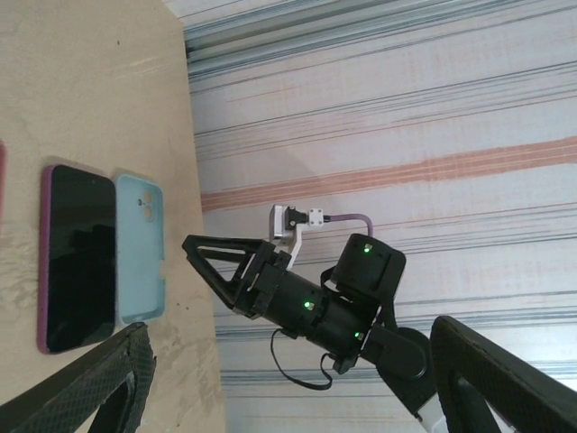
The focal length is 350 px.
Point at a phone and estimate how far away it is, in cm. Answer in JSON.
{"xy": [77, 290], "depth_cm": 28.6}
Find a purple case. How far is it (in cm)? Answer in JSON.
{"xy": [47, 175], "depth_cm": 27.2}
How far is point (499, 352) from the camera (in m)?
0.071
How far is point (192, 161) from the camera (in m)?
0.518
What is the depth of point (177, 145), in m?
0.479
